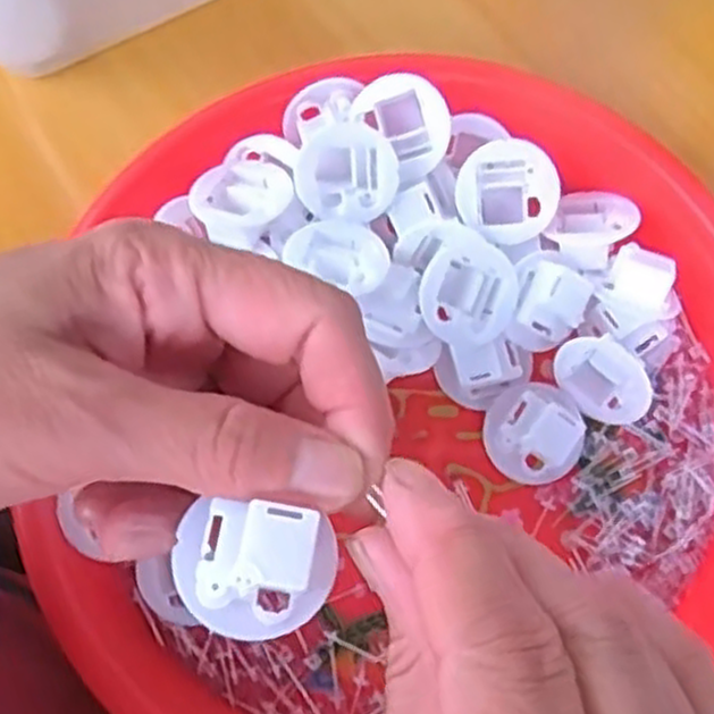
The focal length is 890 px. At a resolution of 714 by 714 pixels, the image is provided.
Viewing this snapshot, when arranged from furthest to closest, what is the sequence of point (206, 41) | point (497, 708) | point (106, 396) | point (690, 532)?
point (206, 41), point (690, 532), point (106, 396), point (497, 708)

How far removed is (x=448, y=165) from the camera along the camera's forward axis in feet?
1.01

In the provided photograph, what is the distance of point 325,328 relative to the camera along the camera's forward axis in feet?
0.61

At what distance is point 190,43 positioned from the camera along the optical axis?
349 mm

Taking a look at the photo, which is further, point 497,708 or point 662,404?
point 662,404

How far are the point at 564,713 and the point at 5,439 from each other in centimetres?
10.9

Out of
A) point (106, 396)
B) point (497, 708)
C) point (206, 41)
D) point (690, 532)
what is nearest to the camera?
point (497, 708)

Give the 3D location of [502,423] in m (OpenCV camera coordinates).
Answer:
(0.048, 0.022, 0.288)

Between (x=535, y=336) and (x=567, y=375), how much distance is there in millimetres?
17

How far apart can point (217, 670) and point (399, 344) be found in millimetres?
119

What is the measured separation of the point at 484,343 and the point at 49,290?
149 millimetres

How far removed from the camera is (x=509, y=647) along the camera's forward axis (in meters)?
0.14

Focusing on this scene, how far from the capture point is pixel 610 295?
28.9 centimetres

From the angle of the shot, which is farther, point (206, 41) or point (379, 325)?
point (206, 41)

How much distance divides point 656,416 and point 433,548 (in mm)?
164

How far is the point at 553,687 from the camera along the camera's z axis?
0.435 feet

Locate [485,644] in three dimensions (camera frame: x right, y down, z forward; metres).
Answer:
(0.020, 0.045, 0.136)

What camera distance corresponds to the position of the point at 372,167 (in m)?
0.29

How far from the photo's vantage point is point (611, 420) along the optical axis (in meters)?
0.29

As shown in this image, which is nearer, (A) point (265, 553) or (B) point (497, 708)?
(B) point (497, 708)

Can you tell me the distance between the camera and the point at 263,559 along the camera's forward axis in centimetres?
17.1

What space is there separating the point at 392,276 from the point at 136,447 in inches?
5.23

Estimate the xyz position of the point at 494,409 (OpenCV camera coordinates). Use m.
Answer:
(0.046, 0.018, 0.294)
